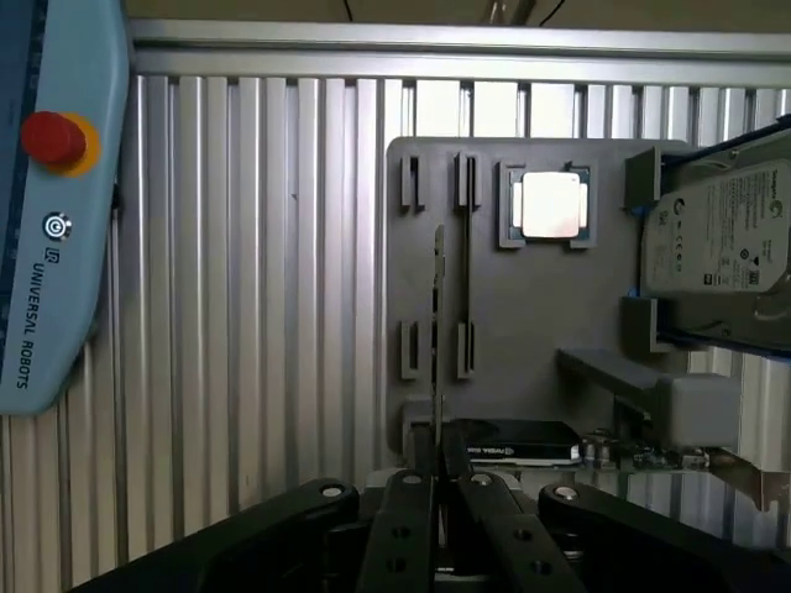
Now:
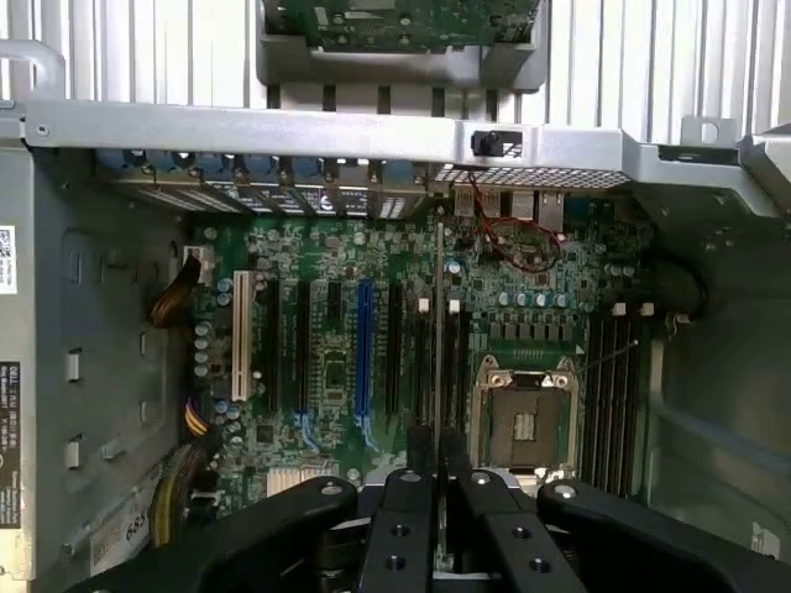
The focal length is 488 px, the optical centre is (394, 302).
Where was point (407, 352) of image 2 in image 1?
out of view
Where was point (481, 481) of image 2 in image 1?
on the gripper
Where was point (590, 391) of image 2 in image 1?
out of view
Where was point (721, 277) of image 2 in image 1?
out of view
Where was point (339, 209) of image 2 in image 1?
out of view
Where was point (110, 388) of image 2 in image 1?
out of view
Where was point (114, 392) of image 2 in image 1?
out of view
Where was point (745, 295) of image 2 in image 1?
out of view
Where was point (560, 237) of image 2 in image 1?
out of view
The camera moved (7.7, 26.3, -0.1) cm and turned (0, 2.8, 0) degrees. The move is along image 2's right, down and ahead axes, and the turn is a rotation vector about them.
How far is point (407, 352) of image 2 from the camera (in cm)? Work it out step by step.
Match in image 1: out of view, so can't triangulate
Depth ≈ 33.9 cm
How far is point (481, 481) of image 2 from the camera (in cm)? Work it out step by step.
Match in image 1: it moves with the camera, so can't triangulate
Depth ≈ 10.8 cm
